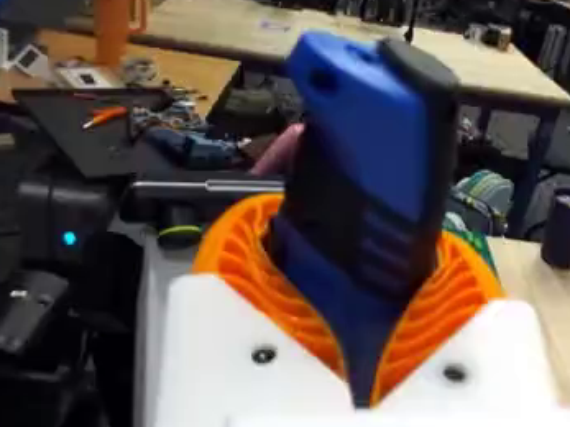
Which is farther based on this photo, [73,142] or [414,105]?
[73,142]

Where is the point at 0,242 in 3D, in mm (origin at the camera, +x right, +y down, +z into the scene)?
(-888, 88, 2041)

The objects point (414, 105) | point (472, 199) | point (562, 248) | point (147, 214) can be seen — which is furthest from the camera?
point (472, 199)

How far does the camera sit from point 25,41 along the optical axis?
5.554 feet

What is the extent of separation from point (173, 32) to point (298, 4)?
874 mm

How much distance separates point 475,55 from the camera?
2.16 m

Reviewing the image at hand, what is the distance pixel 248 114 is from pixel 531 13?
8.588ft

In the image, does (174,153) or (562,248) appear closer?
(562,248)

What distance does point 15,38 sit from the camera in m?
1.69

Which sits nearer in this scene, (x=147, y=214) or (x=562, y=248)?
(x=147, y=214)

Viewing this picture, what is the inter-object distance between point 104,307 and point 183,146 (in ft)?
2.30

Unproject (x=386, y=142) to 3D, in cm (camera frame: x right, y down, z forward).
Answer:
(2.7, -1.9, 15.5)

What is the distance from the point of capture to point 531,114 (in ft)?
5.96

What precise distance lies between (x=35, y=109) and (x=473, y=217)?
30.49 inches

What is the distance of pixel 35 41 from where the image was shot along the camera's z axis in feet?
5.67

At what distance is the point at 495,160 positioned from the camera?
203.2 cm

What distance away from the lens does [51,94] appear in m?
1.17

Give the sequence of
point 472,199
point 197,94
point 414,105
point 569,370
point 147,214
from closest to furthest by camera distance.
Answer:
point 414,105 < point 147,214 < point 569,370 < point 472,199 < point 197,94

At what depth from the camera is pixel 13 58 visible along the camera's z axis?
158.5 centimetres

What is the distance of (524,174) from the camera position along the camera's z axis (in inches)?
74.92

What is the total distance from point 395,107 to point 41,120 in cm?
101.3

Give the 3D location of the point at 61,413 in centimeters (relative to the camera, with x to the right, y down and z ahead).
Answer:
(-11.5, 10.4, 33.9)

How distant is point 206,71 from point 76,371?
1.45m
